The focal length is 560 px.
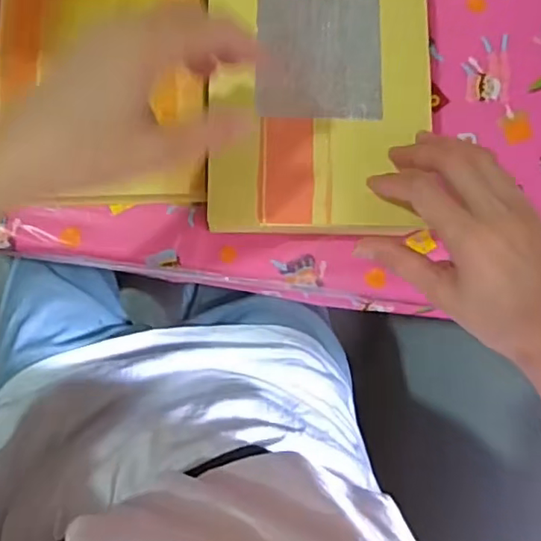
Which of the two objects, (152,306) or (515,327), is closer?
(515,327)

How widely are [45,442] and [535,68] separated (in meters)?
0.56

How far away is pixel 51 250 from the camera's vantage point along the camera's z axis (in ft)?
1.45

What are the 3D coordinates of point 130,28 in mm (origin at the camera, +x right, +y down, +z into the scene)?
(-61, -105, 228)

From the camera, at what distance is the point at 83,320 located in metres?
0.63

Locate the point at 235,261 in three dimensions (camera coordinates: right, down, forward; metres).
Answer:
(-0.030, -0.009, 0.457)

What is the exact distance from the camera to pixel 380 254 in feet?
1.21

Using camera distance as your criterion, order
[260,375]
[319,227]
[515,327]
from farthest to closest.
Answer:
[260,375] → [319,227] → [515,327]

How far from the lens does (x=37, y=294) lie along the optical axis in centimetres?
62.4

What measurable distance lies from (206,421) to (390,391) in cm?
65.1

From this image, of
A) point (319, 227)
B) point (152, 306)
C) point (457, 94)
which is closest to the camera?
point (319, 227)

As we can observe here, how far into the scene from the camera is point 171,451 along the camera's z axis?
465mm

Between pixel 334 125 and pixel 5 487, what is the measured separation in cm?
42.1

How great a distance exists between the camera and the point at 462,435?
0.88 m

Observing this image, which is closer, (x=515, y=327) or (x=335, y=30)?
(x=515, y=327)

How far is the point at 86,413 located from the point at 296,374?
0.21 meters

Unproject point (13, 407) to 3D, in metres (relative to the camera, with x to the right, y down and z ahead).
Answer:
(-0.258, 0.134, 0.564)

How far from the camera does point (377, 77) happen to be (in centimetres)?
40.2

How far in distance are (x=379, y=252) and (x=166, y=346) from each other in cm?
31.1

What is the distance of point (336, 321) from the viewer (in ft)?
3.73

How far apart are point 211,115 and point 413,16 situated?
170 millimetres

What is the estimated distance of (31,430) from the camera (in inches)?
21.59

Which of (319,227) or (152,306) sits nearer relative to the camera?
(319,227)
